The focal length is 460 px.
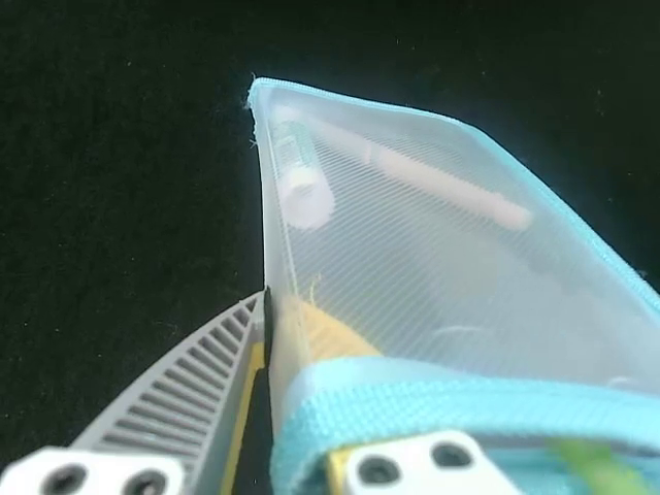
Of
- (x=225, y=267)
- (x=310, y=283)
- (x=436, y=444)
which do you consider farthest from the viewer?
(x=225, y=267)

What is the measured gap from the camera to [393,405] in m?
0.091

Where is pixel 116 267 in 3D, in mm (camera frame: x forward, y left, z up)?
(250, 114, -11)

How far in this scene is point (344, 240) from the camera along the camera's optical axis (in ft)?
0.667

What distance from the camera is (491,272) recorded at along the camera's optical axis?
21.4cm

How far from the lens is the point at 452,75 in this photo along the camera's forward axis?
31.0 cm

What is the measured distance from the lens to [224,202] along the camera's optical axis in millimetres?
267

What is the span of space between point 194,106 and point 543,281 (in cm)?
21.6

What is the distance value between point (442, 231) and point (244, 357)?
0.137m

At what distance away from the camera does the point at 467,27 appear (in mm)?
323

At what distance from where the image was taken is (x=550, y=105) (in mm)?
313

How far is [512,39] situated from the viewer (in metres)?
0.325

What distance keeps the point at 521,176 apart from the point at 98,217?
0.236m

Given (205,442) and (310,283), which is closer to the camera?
(205,442)

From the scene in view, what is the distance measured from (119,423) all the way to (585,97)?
0.342m

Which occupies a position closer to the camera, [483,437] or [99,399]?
[483,437]

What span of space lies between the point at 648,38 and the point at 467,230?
247mm

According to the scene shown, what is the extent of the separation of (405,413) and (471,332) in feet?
0.345

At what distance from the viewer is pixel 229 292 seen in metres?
0.253

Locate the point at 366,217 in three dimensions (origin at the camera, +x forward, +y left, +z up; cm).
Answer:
(21.9, -1.7, 1.4)

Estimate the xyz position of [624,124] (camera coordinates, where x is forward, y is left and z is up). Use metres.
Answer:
(0.317, -0.200, 0.083)

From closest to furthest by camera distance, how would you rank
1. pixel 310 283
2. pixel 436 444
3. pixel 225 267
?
pixel 436 444 → pixel 310 283 → pixel 225 267

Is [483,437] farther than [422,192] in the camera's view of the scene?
No
